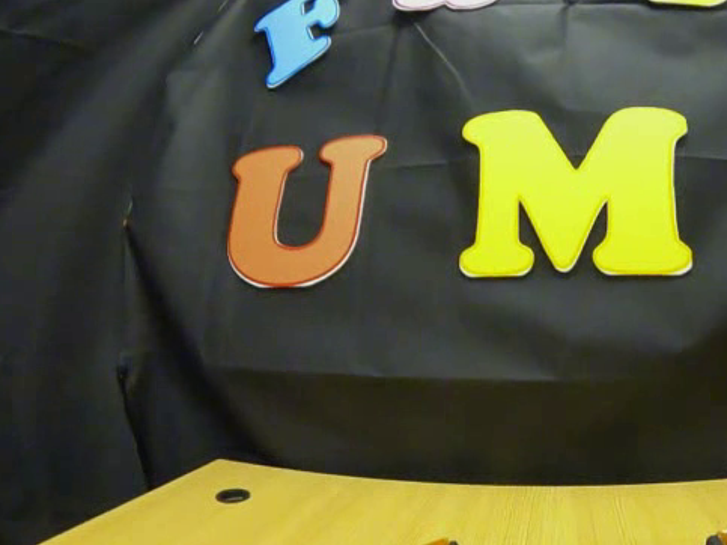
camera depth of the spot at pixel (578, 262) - 60.5 centimeters
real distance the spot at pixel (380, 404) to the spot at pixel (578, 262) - 36.9 centimeters
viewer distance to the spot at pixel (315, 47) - 85.4 centimeters
